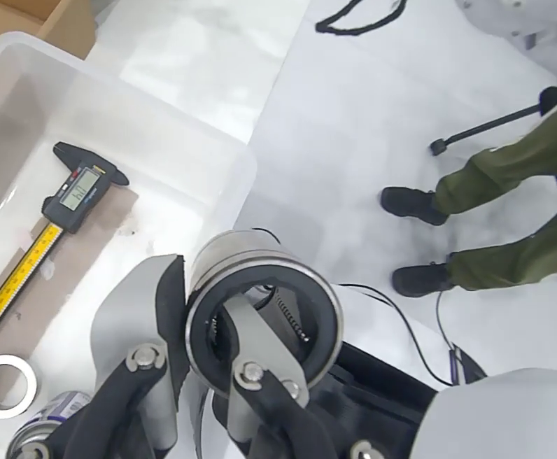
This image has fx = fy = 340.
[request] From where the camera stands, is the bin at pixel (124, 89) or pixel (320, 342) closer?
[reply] Pixel (320, 342).
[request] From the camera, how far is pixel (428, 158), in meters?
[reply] 1.564m.
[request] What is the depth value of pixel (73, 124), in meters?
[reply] 0.287m.
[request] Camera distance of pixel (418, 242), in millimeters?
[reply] 1401mm.
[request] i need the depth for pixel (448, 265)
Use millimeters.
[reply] 1251mm.
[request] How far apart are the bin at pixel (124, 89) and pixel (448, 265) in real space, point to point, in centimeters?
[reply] 124.7cm.
